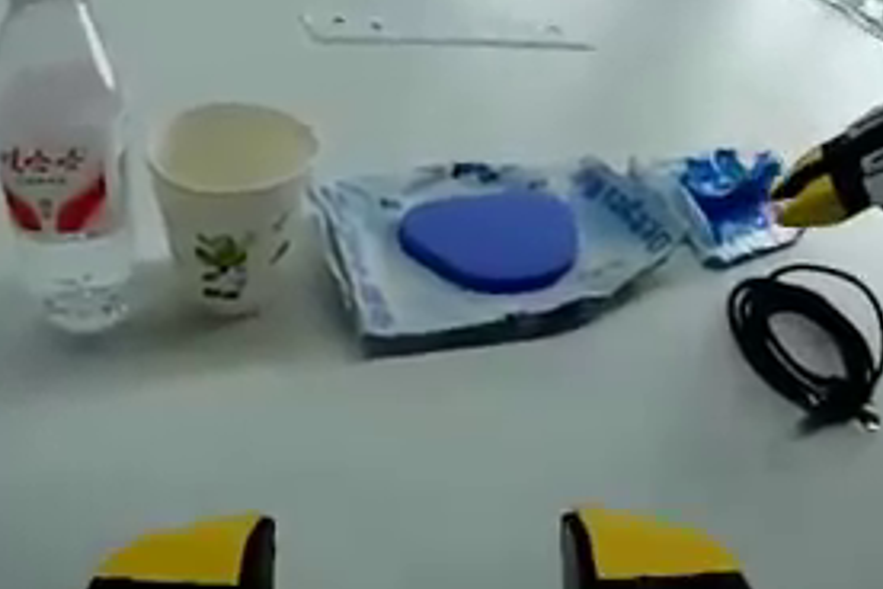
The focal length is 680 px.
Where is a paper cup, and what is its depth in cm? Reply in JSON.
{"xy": [228, 200], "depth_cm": 25.4}
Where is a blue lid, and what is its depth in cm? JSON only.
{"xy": [487, 235], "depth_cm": 36.8}
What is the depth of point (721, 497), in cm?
27.4
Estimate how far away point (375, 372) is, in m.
0.297
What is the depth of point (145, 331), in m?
0.286
